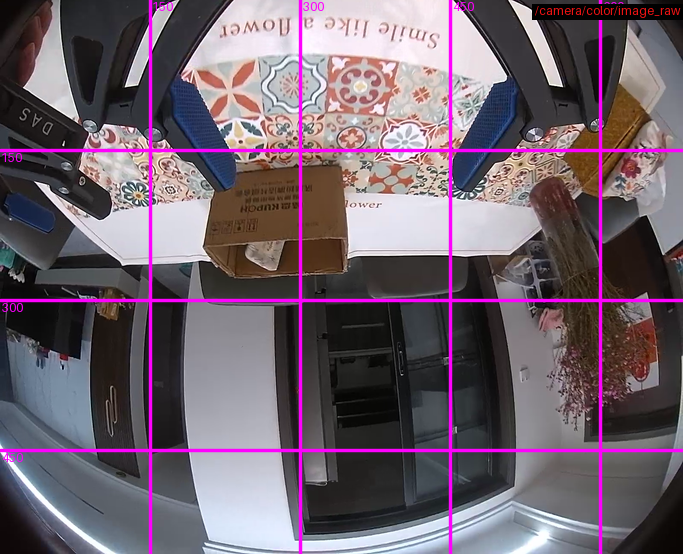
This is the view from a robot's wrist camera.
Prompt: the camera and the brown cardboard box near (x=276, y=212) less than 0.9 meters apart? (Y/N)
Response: Y

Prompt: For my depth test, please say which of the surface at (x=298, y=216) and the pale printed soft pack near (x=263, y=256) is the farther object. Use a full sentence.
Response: Of the pair the surface at (x=298, y=216) and the pale printed soft pack near (x=263, y=256), the one farther out is the pale printed soft pack near (x=263, y=256).

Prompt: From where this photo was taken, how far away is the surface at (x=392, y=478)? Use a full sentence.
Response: Along the camera's viewing axis, the surface at (x=392, y=478) is 2.338 meters out.

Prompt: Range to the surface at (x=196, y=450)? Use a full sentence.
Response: Along the camera's viewing axis, the surface at (x=196, y=450) is 1.076 meters out.

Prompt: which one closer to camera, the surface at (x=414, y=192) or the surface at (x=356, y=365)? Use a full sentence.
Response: Between the surface at (x=414, y=192) and the surface at (x=356, y=365), the one closer to the camera is the surface at (x=414, y=192).

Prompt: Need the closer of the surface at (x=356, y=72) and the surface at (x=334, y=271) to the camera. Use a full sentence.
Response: Of the surface at (x=356, y=72) and the surface at (x=334, y=271), the one in front from the camera's view is the surface at (x=356, y=72).

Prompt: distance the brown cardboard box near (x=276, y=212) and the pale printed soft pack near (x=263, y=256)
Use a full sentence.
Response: As the crow flies, the brown cardboard box near (x=276, y=212) to the pale printed soft pack near (x=263, y=256) is 0.132 meters.

